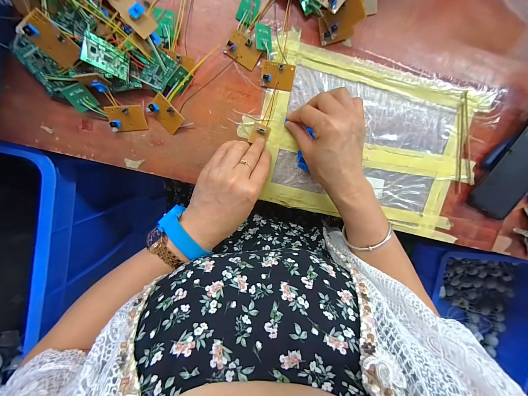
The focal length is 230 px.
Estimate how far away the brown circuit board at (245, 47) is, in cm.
29.6
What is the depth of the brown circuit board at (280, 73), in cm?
30.4
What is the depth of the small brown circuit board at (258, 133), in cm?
31.3
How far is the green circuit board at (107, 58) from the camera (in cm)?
25.6
